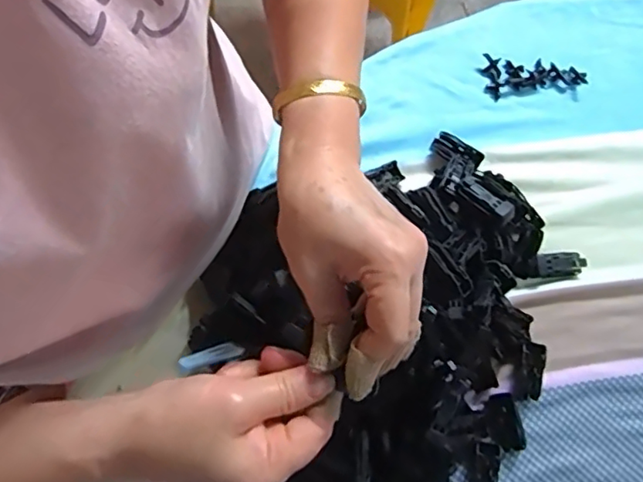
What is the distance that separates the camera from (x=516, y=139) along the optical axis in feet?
1.738

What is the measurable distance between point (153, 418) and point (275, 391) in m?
0.056

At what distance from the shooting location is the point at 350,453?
450 mm

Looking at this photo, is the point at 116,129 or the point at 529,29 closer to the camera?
the point at 116,129

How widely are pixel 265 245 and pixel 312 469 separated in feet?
0.571

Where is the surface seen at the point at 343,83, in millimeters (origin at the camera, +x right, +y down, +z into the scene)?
(12, -88, 309)

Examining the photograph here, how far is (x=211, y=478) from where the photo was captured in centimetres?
27.2

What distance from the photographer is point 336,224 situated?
273 millimetres

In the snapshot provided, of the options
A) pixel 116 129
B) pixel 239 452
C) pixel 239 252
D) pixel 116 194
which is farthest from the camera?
pixel 239 252

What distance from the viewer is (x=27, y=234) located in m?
0.217

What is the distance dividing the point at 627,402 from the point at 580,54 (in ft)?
1.082

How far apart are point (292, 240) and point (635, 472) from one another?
39.3cm

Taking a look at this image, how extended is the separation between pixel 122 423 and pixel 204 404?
3.9 centimetres

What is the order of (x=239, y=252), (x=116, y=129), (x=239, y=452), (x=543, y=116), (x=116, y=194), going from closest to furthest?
(x=116, y=129) < (x=116, y=194) < (x=239, y=452) < (x=239, y=252) < (x=543, y=116)

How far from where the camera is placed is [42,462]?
0.918 ft

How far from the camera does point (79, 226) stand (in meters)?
0.236

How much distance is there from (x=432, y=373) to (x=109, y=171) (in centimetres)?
27.5

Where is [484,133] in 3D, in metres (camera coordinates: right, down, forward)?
(0.156, -0.103, 0.529)

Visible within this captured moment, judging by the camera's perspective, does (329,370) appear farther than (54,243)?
Yes

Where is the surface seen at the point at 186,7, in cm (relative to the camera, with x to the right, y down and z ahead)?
(-5.4, -9.4, 22.3)

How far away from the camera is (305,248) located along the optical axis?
280mm

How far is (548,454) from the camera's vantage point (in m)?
0.488

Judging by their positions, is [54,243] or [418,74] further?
[418,74]
